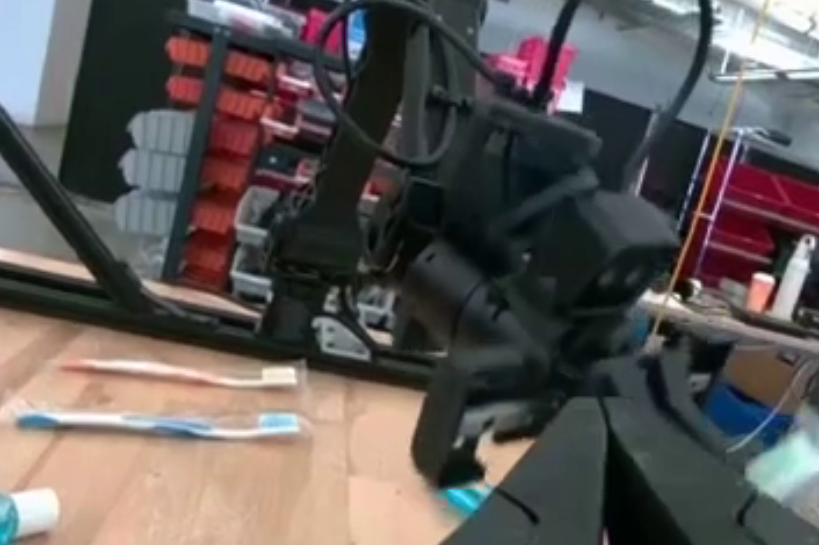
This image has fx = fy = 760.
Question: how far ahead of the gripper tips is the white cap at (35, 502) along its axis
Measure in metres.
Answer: ~0.226 metres

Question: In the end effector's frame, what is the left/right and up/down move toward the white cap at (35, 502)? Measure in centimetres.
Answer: 26.3 centimetres left; 17.7 centimetres down

